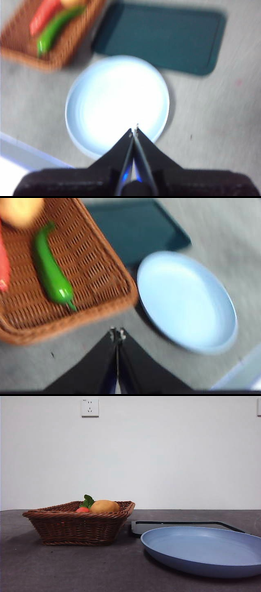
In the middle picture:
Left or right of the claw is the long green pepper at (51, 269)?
left

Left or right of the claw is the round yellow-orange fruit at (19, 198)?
left

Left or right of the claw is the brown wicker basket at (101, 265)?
left

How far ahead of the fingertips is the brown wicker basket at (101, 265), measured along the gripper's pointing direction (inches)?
11.0 in

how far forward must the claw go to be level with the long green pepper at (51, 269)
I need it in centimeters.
23.8 cm

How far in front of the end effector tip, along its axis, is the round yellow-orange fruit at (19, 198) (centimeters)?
29.1 cm

